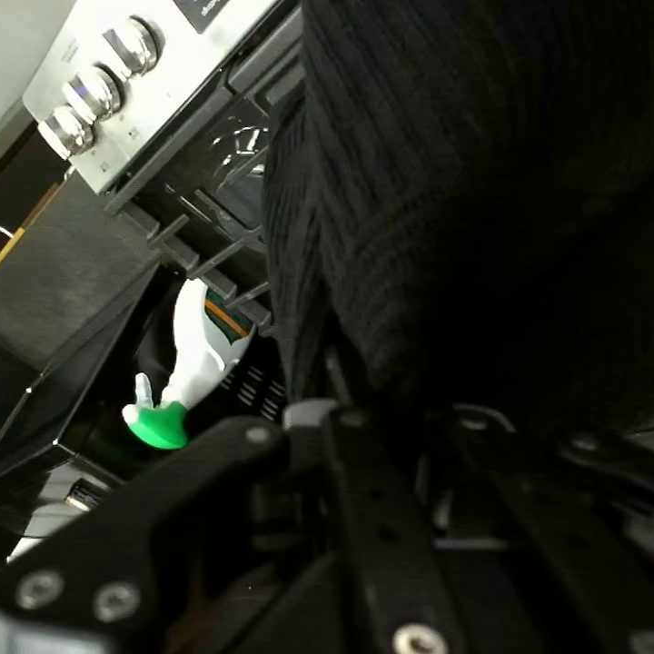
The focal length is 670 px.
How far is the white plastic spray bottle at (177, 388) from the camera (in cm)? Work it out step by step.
Actual size ~ 19.7 cm
Endpoints: (149, 444), (223, 301)
Size in pixels = sqrt((223 - 149)**2 + (444 - 301)**2) = 161 px
Depth = focal length * actual size / size in pixels = 670 * 19.7 / 161 = 82.0 cm
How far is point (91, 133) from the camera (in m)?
0.654
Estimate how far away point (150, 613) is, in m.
0.085
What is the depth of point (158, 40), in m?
0.578
